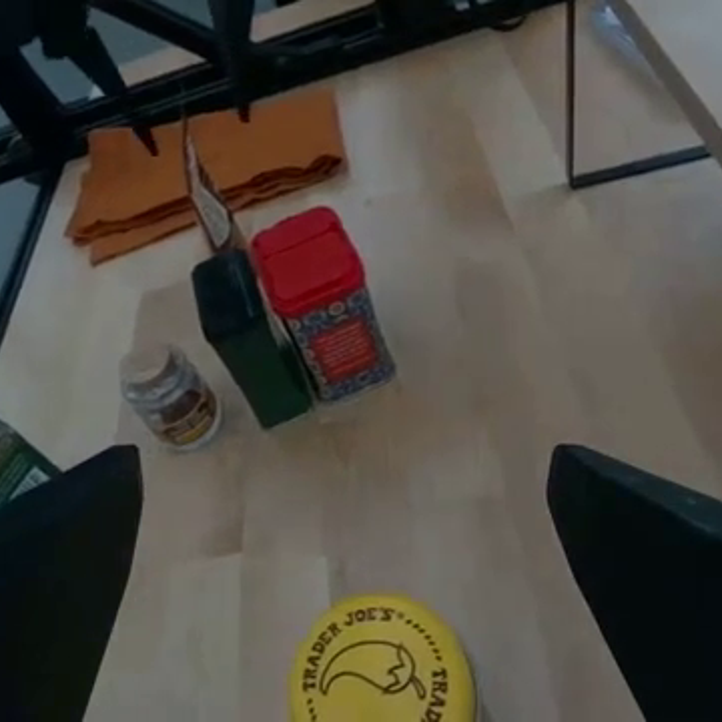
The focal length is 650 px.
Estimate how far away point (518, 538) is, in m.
0.285
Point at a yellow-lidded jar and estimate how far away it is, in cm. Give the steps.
Pixel: (374, 658)
Endpoints: (295, 657), (468, 657)
Apparent size = 468 - 295 = 173 px
True size ≈ 4.6 cm
Distance from the camera = focal length * true size / apparent size = 650 * 4.6 / 173 = 17.3 cm
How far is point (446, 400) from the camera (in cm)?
34.0
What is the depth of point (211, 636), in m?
0.302
